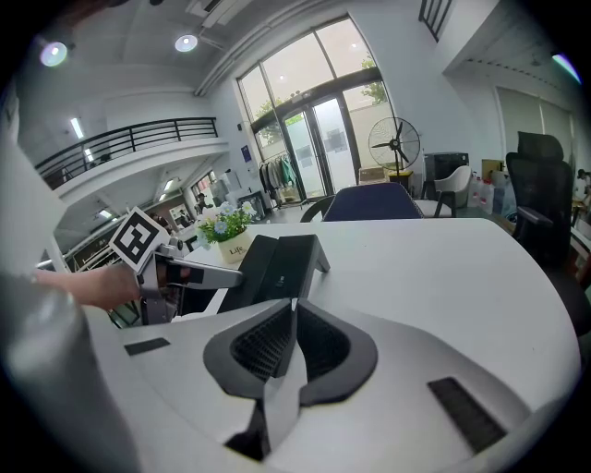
Depth of the spot at pixel (372,306) from the viewer? [cm] Roughly is fine. -> Approx. 17 centimetres
Give me the depth of the spot at pixel (230,261). [cm] Roughly is fine. -> Approx. 41 centimetres
Looking at this photo, what's the depth of the spot at pixel (415,280)? [cm] Roughly is fine. -> Approx. 18 centimetres
Please report the distance between the lens and the spot at pixel (255,112). [cm] Roughly is fine. -> Approx. 321 centimetres
Depth check: which is nearer the camera, the spot at pixel (394,296) or the spot at pixel (189,122)? -> The spot at pixel (394,296)
distance from camera to the spot at pixel (399,138)? [cm] Roughly is fine. -> Approx. 145 centimetres
Estimate the distance that separates the spot at pixel (399,138) and the spot at pixel (230,261). [cm] Roughly is fine. -> Approx. 240 centimetres
